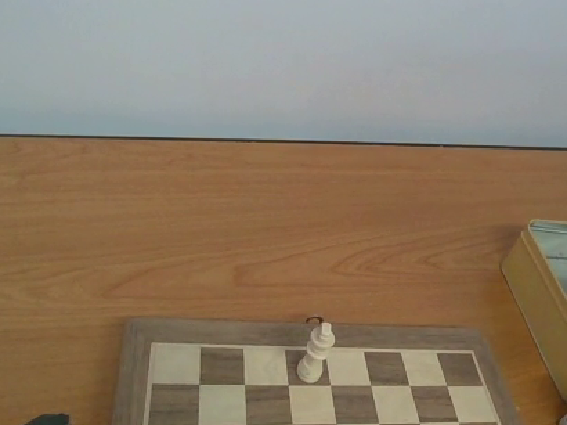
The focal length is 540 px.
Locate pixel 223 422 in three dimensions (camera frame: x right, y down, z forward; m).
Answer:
(-0.039, 0.135, 0.343)

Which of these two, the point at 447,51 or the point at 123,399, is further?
the point at 447,51

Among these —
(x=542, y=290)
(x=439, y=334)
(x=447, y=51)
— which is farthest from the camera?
(x=447, y=51)

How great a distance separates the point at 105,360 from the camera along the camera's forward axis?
1.283 feet

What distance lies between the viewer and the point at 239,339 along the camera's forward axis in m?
0.394

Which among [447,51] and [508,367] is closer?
[508,367]

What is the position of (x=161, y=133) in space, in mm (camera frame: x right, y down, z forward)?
(-140, -90, 644)

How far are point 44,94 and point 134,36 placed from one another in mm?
113

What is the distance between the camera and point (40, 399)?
361 mm

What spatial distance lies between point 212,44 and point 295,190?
17.3 centimetres

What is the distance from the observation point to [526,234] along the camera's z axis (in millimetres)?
507

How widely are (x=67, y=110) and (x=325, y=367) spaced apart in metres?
0.399

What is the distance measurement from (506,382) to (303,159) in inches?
12.64

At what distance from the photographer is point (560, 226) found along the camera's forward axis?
532 mm

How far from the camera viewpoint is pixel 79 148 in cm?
56.7

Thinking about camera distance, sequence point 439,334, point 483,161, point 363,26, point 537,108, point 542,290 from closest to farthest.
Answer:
point 439,334 → point 542,290 → point 363,26 → point 483,161 → point 537,108

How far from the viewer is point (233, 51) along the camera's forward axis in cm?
59.3

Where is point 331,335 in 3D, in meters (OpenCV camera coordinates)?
(0.032, 0.081, 0.349)

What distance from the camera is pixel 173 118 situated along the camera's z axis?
0.635m

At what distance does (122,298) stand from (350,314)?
18.9 cm

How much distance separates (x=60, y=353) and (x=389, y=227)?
32.9 centimetres

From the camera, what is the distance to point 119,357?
1.295 ft

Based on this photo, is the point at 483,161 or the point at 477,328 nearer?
the point at 477,328
